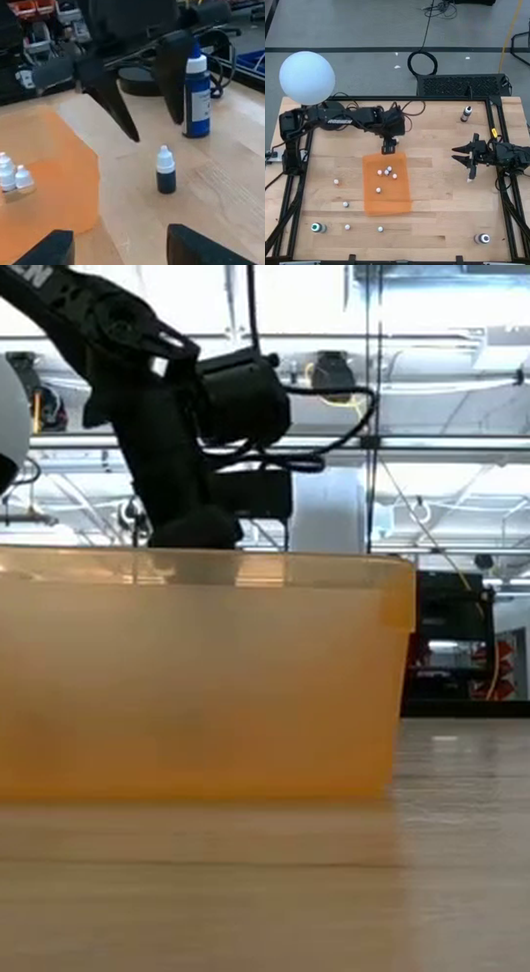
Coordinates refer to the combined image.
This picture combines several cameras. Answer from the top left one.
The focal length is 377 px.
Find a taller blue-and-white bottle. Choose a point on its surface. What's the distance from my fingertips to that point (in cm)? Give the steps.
Where the fingertips would meet: at (121, 239), depth ≈ 10.9 cm
Taller blue-and-white bottle: at (196, 94), depth ≈ 43.1 cm
Ahead = object depth - fingertip depth = 43.1 - 10.9 = 32.2 cm
Right of the fingertips ≈ 11.7 cm
Down from the fingertips ≈ -11.2 cm
Total distance = sqrt(ahead^2 + right^2 + down^2) = sqrt(32.2^2 + 11.7^2 + (-11.2)^2) = 36.0 cm
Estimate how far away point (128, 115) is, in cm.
33.9
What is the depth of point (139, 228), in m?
0.332
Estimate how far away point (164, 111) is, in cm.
55.2
